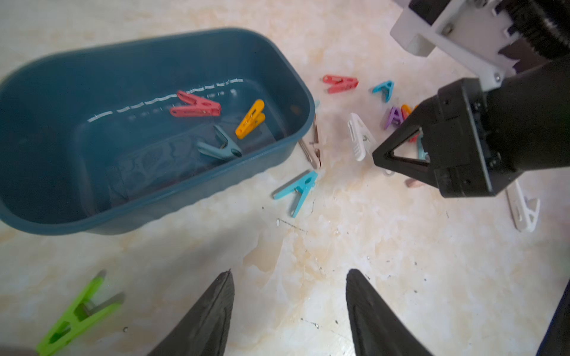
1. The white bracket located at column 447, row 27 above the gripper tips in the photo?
Yes.
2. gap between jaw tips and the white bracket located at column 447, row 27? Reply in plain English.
I estimate 192 mm.
